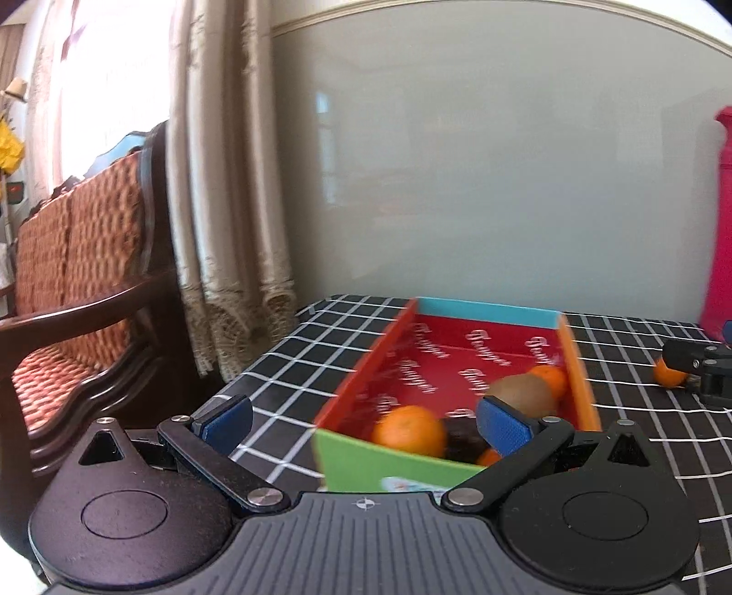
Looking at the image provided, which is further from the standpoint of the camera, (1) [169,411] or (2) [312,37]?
(1) [169,411]

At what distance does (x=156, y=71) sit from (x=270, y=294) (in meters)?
0.888

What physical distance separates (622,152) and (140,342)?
0.966m

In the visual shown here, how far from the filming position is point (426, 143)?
504mm

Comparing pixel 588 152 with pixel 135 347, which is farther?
pixel 135 347

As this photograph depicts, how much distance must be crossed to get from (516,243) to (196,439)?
0.538 metres

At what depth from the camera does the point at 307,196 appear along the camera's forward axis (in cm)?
61.2

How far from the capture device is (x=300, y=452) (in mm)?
251

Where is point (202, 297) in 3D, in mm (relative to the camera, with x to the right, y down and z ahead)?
(-293, -31, 563)

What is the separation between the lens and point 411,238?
1.876ft

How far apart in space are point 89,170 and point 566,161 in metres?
1.243

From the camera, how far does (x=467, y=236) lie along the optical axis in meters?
0.535

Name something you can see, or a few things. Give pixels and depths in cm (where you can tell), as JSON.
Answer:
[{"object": "small orange", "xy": [668, 373]}, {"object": "pink thermos", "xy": [720, 219]}, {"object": "dark fruit", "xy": [465, 439], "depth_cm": 20.6}, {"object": "colourful box", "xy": [357, 393], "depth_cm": 24.9}]

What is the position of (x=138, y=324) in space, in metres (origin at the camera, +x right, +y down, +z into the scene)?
(-0.477, 0.019, 0.602)

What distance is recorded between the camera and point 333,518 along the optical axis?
55 mm

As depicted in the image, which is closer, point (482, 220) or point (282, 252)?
point (482, 220)

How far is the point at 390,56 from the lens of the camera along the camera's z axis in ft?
1.518

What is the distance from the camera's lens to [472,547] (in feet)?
0.150
